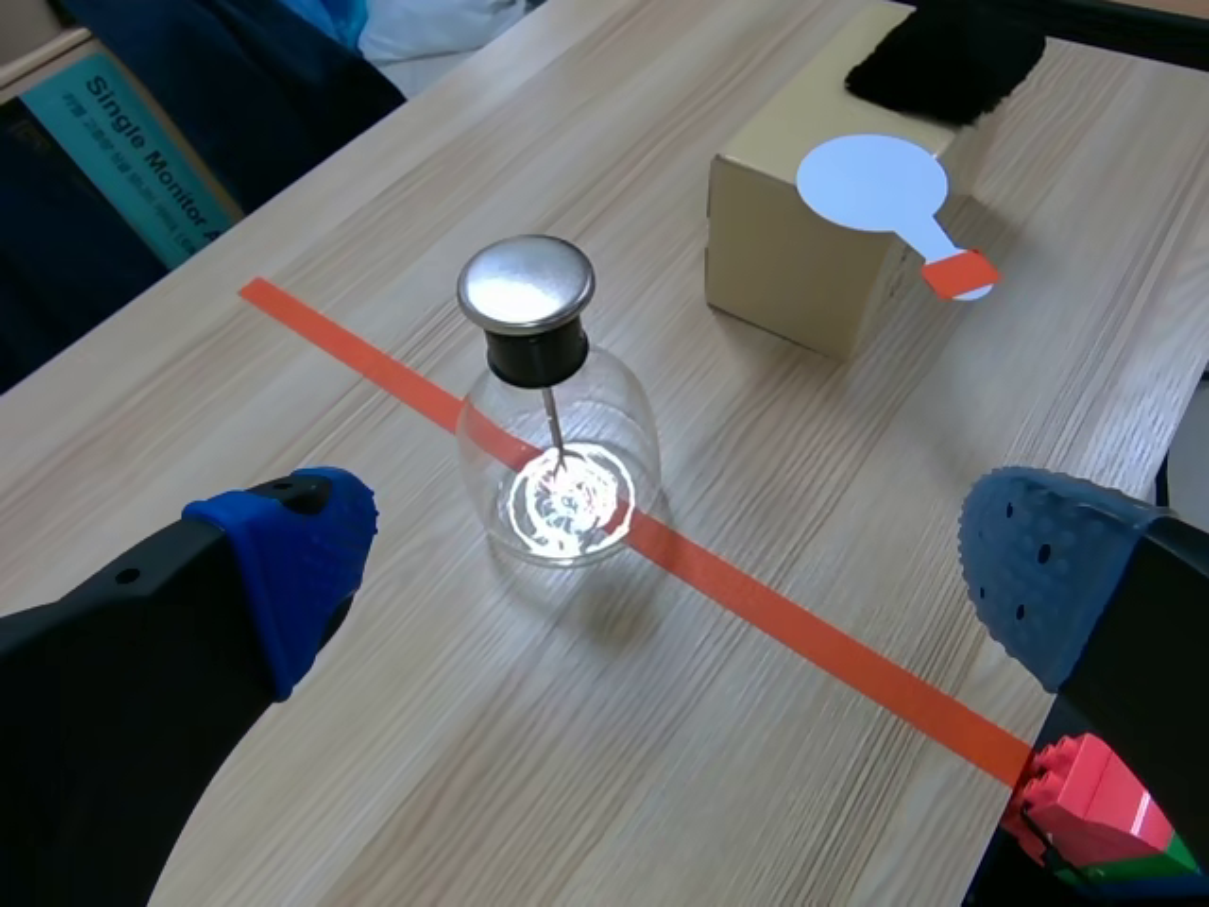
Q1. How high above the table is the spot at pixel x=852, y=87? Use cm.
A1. It's 10.7cm up.

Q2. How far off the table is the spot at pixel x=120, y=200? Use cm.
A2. Its height is 2.1cm.

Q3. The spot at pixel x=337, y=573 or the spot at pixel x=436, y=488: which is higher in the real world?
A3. The spot at pixel x=337, y=573 is higher.

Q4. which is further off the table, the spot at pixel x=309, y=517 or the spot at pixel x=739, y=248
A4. It's the spot at pixel x=309, y=517.

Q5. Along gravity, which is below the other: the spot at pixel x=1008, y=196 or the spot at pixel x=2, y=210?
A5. The spot at pixel x=1008, y=196 is lower.

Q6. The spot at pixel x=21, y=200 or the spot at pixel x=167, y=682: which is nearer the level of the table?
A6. It's the spot at pixel x=21, y=200.

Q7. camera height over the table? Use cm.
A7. It's 33.7cm up.

